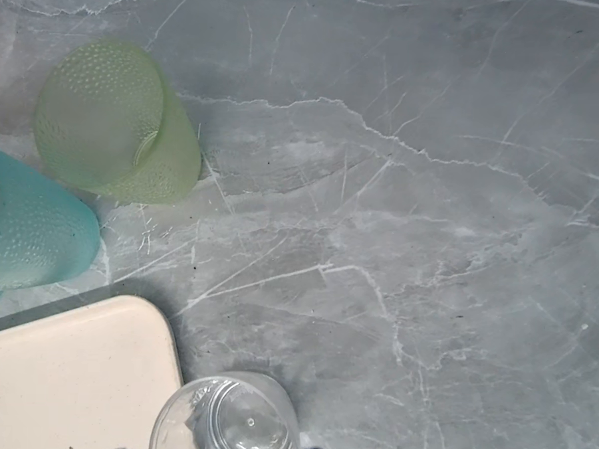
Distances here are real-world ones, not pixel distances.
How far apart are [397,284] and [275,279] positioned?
2.98 inches

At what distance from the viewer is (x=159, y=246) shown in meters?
0.307

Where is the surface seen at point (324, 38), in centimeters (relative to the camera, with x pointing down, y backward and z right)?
(-12.1, -31.8, 1.4)

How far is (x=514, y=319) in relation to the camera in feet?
0.923

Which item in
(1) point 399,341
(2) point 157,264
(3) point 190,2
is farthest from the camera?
(3) point 190,2

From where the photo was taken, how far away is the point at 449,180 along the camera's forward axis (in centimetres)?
29.6

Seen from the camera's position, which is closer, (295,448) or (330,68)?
(295,448)

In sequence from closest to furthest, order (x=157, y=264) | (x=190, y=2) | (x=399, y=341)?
1. (x=399, y=341)
2. (x=157, y=264)
3. (x=190, y=2)

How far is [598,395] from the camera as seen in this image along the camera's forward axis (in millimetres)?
273

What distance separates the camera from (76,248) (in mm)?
276

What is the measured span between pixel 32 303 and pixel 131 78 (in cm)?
19.2

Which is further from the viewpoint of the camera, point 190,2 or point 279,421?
point 190,2

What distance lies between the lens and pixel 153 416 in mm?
287

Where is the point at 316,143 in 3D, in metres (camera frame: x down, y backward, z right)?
(-0.051, -0.307, 0.009)

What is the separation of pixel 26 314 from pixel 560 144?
37.2 cm

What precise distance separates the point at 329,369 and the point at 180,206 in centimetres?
14.2

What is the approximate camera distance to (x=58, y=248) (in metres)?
0.254

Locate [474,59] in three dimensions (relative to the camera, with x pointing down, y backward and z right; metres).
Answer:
(-0.099, -0.306, 0.107)

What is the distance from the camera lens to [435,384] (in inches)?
11.01

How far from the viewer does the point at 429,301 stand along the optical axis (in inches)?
11.29

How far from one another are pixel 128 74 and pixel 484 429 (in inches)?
10.54

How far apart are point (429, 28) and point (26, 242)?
0.915 ft

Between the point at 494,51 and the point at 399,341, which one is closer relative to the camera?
the point at 399,341
